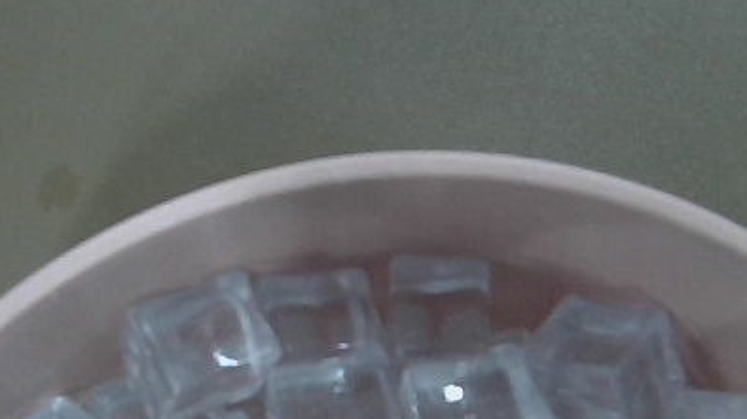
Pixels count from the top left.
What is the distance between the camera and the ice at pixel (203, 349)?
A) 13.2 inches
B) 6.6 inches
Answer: B
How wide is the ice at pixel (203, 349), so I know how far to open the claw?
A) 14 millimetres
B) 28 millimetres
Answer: B
